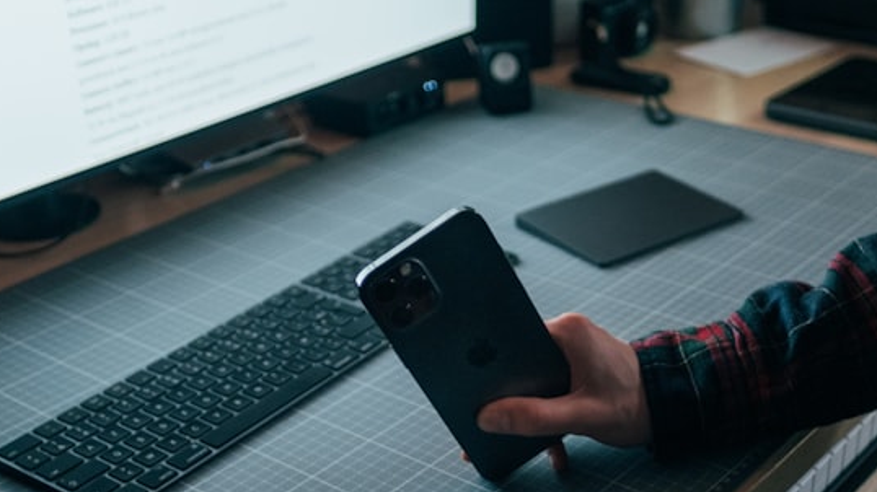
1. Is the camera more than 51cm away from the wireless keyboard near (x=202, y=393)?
yes
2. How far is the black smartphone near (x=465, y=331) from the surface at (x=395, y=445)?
about 10.2cm
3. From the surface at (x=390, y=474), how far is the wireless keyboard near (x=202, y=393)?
about 15.4cm
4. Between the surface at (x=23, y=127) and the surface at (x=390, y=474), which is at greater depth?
the surface at (x=23, y=127)
